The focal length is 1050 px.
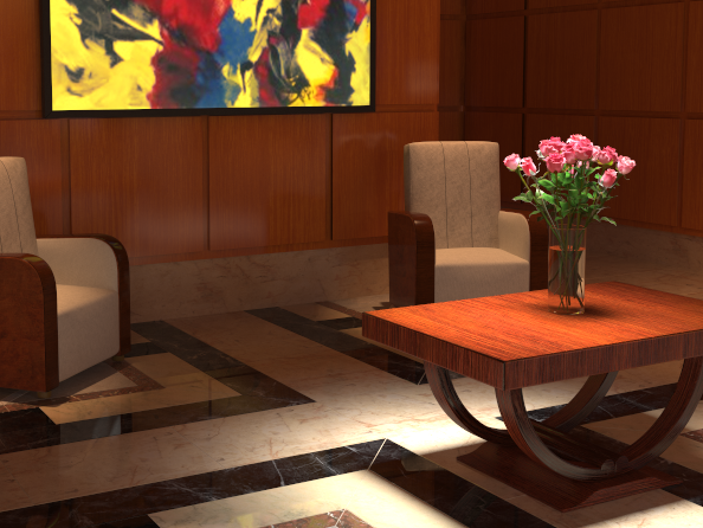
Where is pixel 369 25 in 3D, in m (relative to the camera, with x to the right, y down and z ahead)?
(0.11, -1.40, 6.10)

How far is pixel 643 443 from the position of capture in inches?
142

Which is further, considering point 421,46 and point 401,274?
point 421,46

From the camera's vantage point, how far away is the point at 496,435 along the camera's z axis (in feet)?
12.1

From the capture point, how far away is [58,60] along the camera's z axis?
203 inches

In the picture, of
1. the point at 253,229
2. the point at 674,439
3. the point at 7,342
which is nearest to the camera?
the point at 674,439

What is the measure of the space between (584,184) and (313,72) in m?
2.76

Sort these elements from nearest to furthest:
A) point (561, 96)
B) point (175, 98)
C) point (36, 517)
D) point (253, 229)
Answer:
point (36, 517) < point (175, 98) < point (253, 229) < point (561, 96)

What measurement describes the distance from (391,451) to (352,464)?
20 cm

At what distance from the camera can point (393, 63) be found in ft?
20.7

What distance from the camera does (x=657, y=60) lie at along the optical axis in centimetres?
753

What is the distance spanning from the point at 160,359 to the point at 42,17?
1.80 meters

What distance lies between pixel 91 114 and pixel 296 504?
8.97ft

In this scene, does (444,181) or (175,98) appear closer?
(175,98)

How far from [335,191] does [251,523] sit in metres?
3.28

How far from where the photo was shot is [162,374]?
4714mm

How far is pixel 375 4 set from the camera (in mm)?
6092

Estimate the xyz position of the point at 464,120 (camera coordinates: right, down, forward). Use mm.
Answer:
(1008, -1289, 9429)

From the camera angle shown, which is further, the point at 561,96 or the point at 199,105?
the point at 561,96

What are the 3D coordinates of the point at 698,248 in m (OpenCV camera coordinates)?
(2.39, -0.12, 7.48)

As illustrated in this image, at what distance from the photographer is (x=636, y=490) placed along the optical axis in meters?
3.47

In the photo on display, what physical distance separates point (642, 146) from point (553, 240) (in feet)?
14.7

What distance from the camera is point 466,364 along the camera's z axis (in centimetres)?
312
